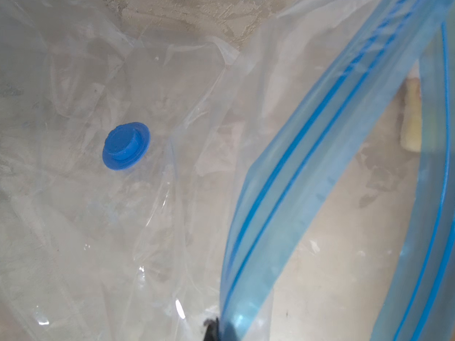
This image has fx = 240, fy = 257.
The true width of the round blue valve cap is 4.6 cm.
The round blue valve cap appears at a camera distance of 25.9 cm.
